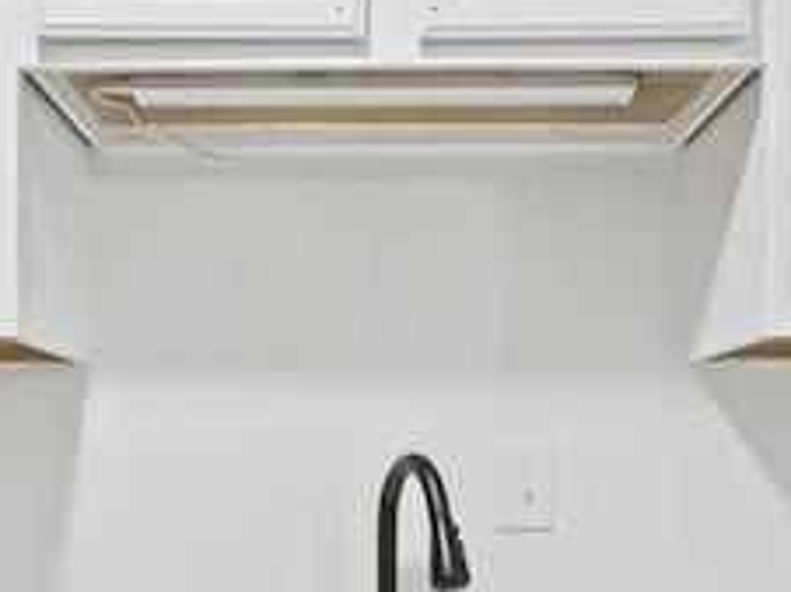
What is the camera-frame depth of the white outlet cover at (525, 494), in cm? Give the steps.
Edges: (525, 445), (525, 533)
Real size across the view: about 11.9 cm
Size in pixels = 533 - 445 = 88 px
Focal length: about 1360 px
Depth = focal length * real size / size in pixels = 1360 * 11.9 / 88 = 183.9 cm
